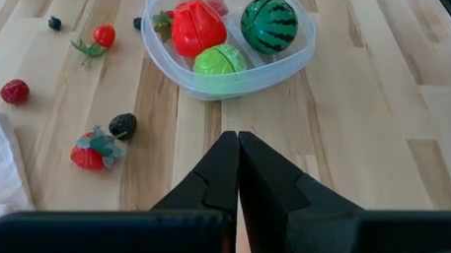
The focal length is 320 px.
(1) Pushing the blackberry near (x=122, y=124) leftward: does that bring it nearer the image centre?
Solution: no
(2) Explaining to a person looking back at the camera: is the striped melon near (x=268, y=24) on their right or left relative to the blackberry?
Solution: left
